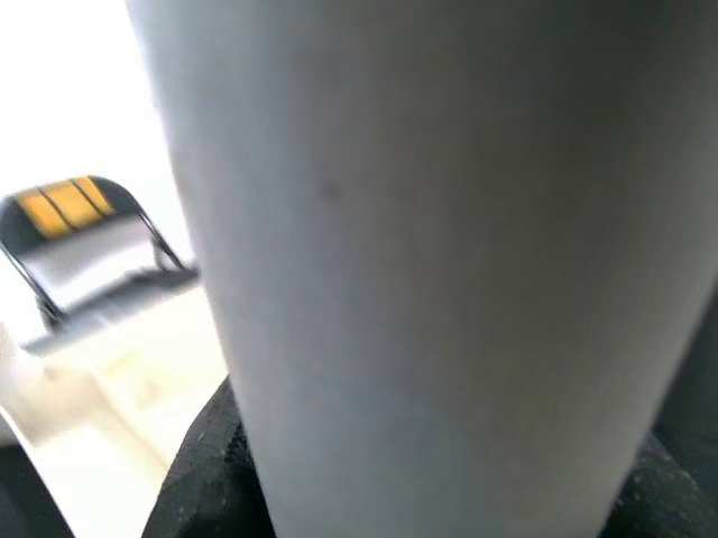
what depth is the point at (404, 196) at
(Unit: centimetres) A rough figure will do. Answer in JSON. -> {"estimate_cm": 4}
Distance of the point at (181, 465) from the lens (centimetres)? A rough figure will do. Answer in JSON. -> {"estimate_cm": 6}
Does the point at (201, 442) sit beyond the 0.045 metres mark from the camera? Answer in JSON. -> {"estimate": true}
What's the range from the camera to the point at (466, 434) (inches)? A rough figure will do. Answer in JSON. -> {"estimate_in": 2}
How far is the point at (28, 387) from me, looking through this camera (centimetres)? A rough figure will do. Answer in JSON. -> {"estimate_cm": 31}
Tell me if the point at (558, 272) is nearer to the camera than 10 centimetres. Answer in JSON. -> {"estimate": true}
